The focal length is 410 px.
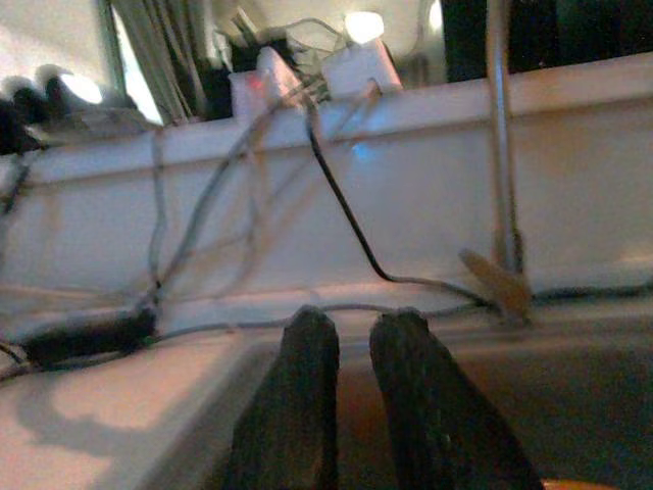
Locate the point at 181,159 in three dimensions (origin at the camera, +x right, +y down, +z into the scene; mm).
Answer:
(-161, -96, 451)

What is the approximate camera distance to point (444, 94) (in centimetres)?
40.2

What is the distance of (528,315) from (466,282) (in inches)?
2.60

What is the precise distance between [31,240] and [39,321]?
0.100m

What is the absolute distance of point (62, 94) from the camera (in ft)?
1.574

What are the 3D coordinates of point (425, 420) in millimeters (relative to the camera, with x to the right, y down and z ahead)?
(16, 28, 67)

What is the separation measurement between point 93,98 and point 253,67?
202mm

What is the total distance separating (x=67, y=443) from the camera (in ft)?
0.936

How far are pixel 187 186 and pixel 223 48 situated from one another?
0.607 feet

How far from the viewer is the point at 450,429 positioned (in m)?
0.064

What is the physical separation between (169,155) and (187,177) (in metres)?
0.030

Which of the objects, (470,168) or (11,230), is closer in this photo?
(470,168)

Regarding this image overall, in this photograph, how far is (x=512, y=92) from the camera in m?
0.374

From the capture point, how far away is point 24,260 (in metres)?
0.508

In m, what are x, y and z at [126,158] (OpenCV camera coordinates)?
(-0.227, -0.100, 0.460)

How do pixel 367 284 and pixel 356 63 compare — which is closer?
pixel 356 63

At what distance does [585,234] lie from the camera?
16.86 inches

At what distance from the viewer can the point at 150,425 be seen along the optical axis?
0.296 meters

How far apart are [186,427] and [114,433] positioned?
0.172 ft

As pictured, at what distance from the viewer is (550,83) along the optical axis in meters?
0.377
